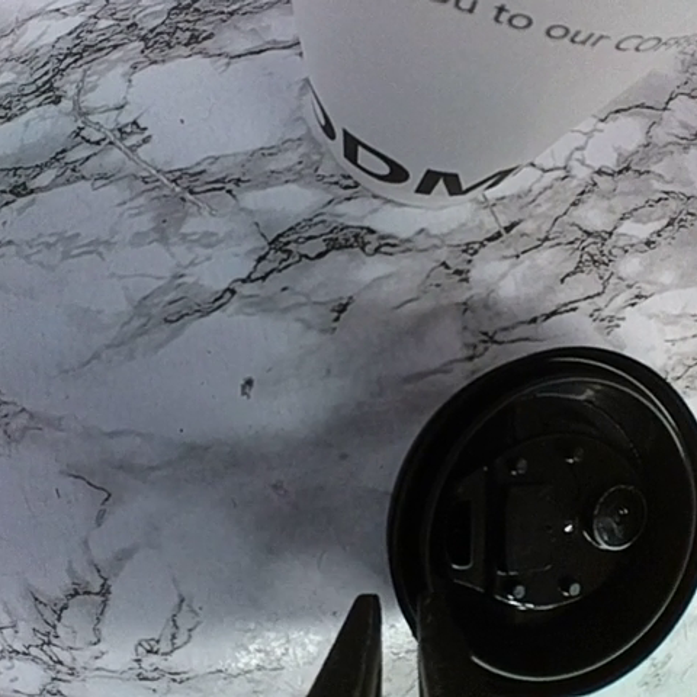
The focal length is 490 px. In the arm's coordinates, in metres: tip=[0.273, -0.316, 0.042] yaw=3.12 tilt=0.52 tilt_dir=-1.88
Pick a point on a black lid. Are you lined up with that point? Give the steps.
Black lid: at (555, 492)
Going straight down, the gripper lands at: (392, 593)
Offset right in the picture ≈ 0.041 m
Offset up in the picture ≈ 0.021 m
Picture right, in the arm's axes = (cos(yaw), sin(yaw)) = (cos(3.12), sin(3.12)) = (-1.000, 0.022)
Picture up, in the arm's axes = (-sin(yaw), cos(yaw)) = (-0.022, -1.000)
Move = offset right × picture right + offset up × picture up = 0.041 × (-1.000, 0.022) + 0.021 × (-0.022, -1.000) = (-0.041, -0.020) m
New position = tip + move = (0.273, -0.316) + (-0.041, -0.020) = (0.232, -0.336) m
Length of the move = √((-0.041)² + (-0.020)²) = 0.046 m
Lined up (within 0.02 m)? 0.046 ≥ 0.02, so no
